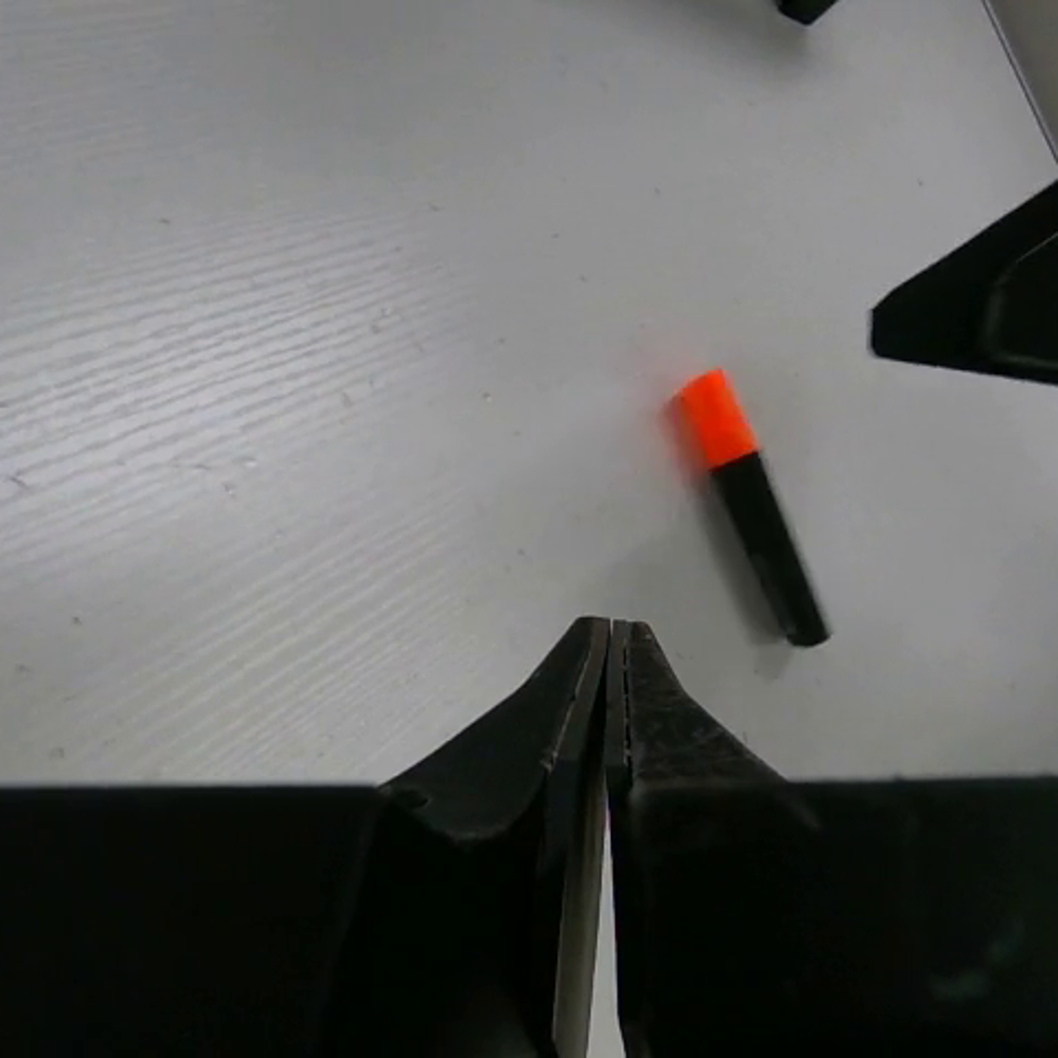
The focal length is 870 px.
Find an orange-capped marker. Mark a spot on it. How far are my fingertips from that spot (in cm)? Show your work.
Where the fingertips would meet: pixel (609, 635), depth ≈ 14.9 cm
Orange-capped marker: pixel (721, 430), depth ≈ 31.1 cm
Ahead = object depth - fingertip depth = 31.1 - 14.9 = 16.2 cm
Right of the fingertips ≈ 3.4 cm
Down from the fingertips ≈ -5.6 cm
Total distance = sqrt(ahead^2 + right^2 + down^2) = sqrt(16.2^2 + 3.4^2 + (-5.6)^2) = 17.5 cm
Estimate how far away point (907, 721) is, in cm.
36.1
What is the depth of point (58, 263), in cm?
20.9
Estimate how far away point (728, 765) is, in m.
0.082
